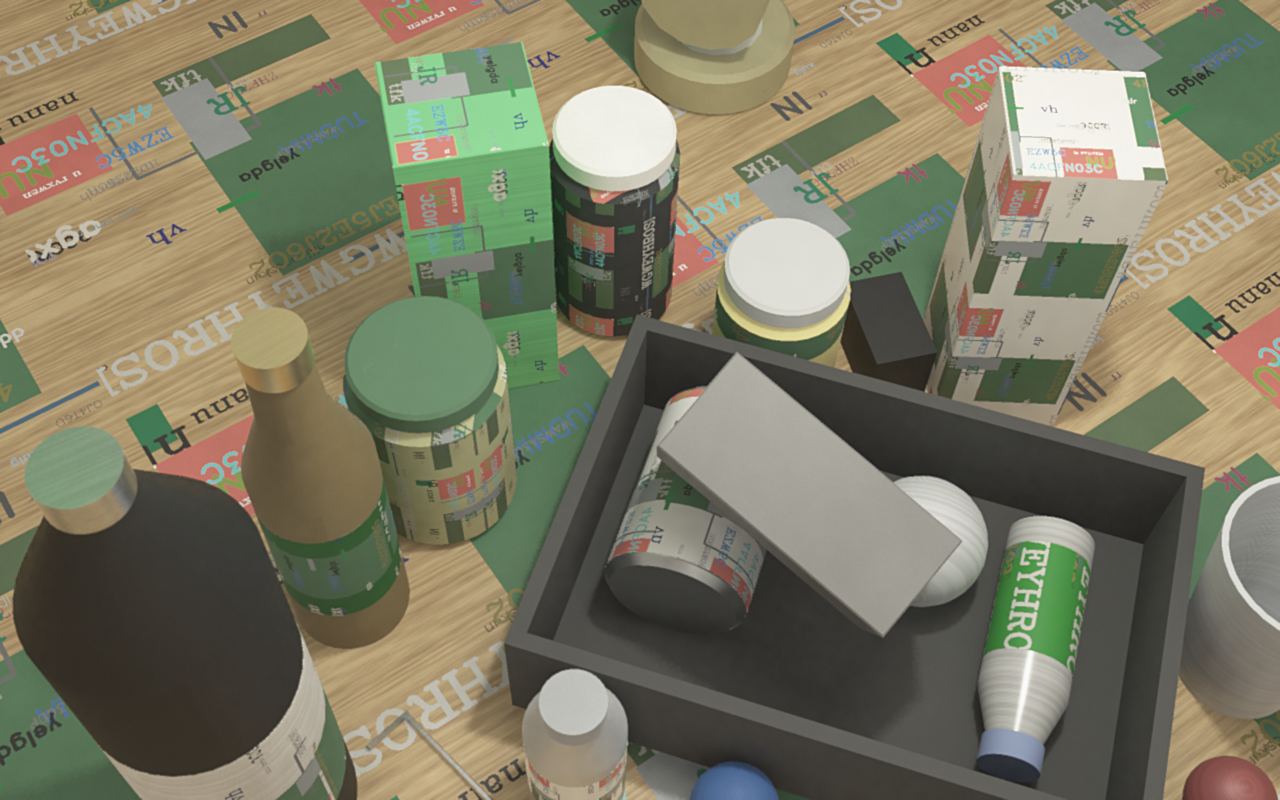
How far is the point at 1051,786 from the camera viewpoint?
72.5cm

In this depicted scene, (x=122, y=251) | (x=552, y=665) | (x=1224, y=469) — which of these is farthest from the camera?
(x=122, y=251)

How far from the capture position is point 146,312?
877mm

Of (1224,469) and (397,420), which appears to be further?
(1224,469)

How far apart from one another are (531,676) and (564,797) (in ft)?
0.202

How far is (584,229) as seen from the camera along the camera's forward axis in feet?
2.597

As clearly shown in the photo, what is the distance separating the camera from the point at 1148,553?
781mm

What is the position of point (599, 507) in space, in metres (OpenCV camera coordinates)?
(-0.022, 0.057, 0.790)

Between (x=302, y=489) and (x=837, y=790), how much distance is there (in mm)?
287

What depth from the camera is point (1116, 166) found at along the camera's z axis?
26.54 inches

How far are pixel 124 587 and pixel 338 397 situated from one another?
1.221 ft

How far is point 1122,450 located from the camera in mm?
748

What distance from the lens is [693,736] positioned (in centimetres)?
70.3

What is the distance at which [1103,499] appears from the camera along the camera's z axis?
77.8 centimetres

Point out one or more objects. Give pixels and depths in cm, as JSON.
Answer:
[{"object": "jar", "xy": [434, 415], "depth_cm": 69.3}, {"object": "bottle", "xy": [317, 489], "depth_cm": 63.8}]

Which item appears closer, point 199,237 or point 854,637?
point 854,637

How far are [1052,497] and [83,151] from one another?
63.3 centimetres

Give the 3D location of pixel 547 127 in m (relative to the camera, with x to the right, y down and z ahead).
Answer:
(-0.060, -0.178, 0.966)
